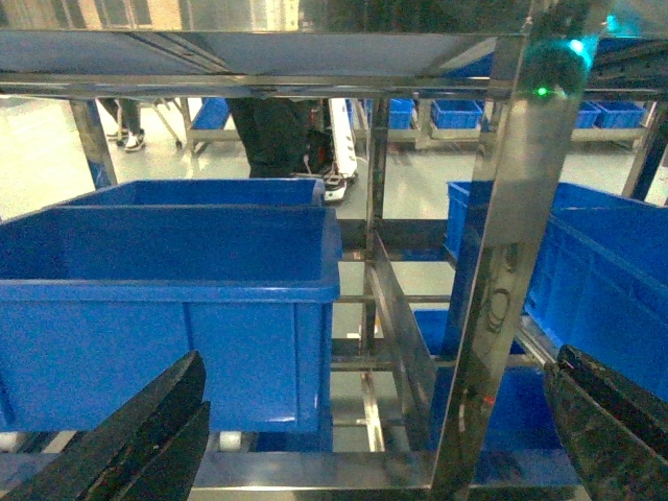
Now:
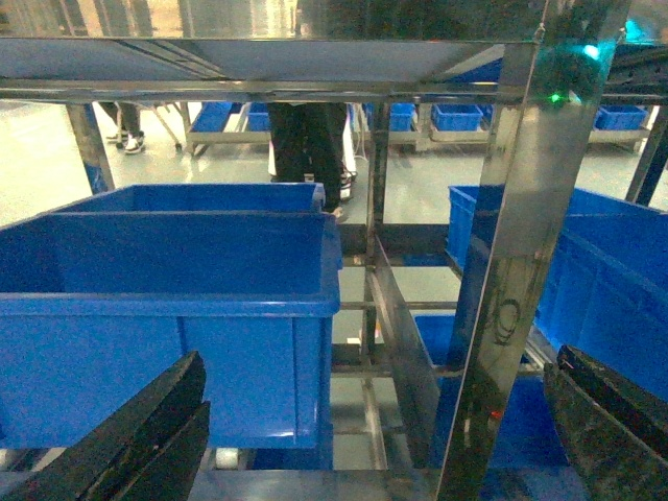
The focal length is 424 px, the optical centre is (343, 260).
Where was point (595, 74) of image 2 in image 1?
[579, 68]
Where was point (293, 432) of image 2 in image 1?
[295, 417]
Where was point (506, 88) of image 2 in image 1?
[497, 82]
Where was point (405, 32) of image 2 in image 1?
[402, 26]
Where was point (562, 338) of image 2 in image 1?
[556, 329]
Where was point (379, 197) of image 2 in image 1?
[378, 194]
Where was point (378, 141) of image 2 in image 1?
[377, 138]
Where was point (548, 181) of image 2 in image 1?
[536, 171]
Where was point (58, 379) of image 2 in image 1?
[66, 363]
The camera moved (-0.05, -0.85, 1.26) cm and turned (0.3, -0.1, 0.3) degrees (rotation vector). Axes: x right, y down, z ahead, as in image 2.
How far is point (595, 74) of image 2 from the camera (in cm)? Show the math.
Same point in image 1: (579, 68)
Lens distortion: small
With the camera's turn undone = (579, 68) rotated by (-0.3, 0.1, -0.3) degrees = (578, 69)
Shift in x = 578 − 595 = -17 px
Pixels from centre = 578 − 343 = 235 px
Depth = (focal length × move right − pixels from centre × move ahead) / shift = (424 × (-0.05) − 235 × 1.26) / (-17) = (-21.2 − 296.1) / (-17) = -317.3 / (-17) = 18.7 cm
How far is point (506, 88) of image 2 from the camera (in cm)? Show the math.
Same point in image 1: (497, 82)
Lens distortion: small
With the camera's turn undone = (497, 82) rotated by (-0.3, 0.1, -0.3) degrees = (497, 84)
Shift in x = 497 − 506 = -9 px, too small to triangulate
Estimated depth ≈ 21.4 cm
